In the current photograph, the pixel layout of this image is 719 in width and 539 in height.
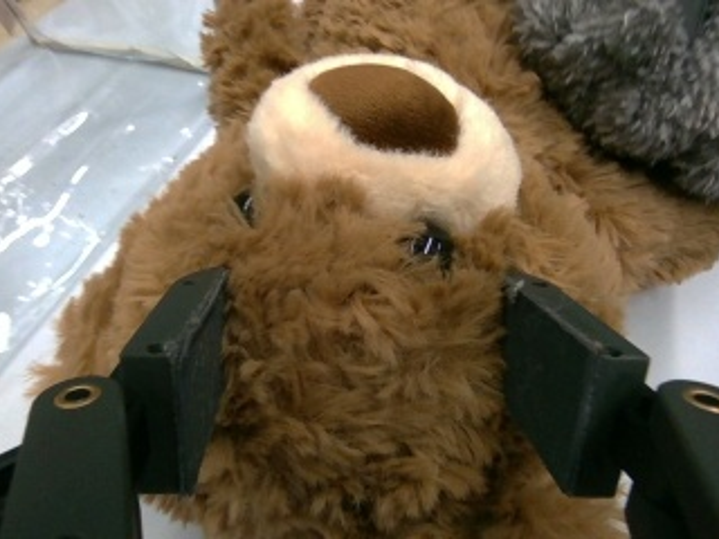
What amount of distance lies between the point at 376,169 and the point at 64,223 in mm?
221

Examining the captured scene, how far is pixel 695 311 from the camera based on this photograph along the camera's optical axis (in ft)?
0.698

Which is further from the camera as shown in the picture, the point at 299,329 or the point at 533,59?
the point at 533,59

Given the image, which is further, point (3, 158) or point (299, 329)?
point (3, 158)

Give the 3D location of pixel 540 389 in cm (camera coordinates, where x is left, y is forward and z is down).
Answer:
(-3.0, 8.4, 2.0)

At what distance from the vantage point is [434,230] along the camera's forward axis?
0.325ft

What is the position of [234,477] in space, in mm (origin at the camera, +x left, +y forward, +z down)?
(23, 87, 38)

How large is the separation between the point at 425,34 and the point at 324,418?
128 mm

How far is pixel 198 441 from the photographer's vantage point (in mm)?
74

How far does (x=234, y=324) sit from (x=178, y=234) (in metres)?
0.027

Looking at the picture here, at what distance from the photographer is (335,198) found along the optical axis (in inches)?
3.83

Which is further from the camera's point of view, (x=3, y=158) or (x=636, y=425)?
(x=3, y=158)

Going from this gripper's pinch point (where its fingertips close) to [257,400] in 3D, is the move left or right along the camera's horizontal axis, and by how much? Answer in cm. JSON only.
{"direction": "left", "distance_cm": 1.8}

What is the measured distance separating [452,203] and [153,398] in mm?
65

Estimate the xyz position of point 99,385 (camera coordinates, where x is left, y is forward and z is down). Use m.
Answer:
(0.035, 0.063, 0.016)

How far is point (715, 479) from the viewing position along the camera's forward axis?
0.175ft

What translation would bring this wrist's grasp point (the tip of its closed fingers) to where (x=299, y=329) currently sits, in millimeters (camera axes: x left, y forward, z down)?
(10, -25, 3)

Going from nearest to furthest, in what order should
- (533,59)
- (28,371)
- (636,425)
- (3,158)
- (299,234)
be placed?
(636,425) → (299,234) → (533,59) → (28,371) → (3,158)

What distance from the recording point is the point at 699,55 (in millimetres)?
147

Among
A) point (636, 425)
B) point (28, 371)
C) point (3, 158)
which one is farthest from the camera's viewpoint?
point (3, 158)

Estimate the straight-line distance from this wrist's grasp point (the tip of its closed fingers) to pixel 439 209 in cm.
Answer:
3.0

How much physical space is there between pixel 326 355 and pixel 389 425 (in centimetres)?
1.7

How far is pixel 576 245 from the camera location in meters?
0.112

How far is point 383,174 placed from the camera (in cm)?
10.4

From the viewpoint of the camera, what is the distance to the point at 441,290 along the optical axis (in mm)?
94

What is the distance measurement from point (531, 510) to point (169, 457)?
6.7cm

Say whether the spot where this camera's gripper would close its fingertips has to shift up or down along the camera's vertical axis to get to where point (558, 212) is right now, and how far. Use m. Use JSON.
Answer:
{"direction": "up", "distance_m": 0.021}
